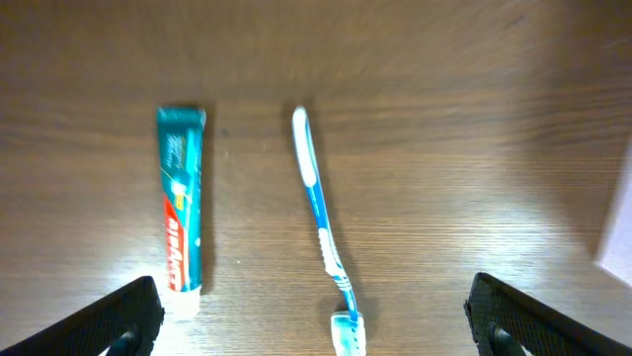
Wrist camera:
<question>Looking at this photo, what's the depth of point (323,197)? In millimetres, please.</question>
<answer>213 millimetres</answer>
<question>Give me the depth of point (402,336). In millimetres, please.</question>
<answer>249 millimetres</answer>
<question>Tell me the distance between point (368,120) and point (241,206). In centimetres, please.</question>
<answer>10.4 centimetres</answer>
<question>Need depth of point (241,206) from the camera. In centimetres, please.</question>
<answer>22.4 centimetres</answer>
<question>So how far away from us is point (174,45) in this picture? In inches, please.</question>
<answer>7.8 inches</answer>
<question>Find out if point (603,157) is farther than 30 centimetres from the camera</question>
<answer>no</answer>
